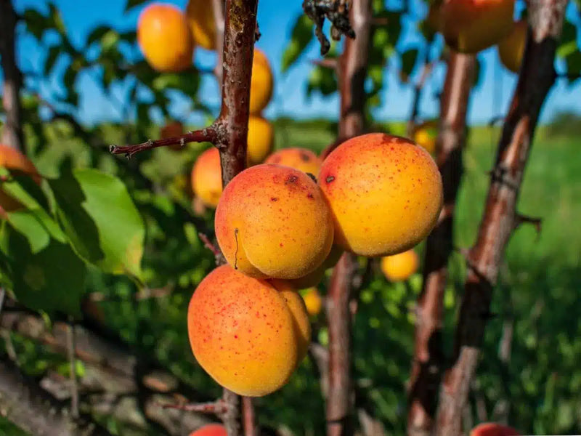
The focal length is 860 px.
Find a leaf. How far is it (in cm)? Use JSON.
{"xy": [101, 219], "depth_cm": 34.4}
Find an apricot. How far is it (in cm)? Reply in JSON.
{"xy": [247, 330], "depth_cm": 28.8}
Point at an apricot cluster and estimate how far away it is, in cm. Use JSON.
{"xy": [301, 247], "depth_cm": 27.7}
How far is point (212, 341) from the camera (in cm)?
29.3
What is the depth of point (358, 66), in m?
0.422
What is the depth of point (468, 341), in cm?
39.9
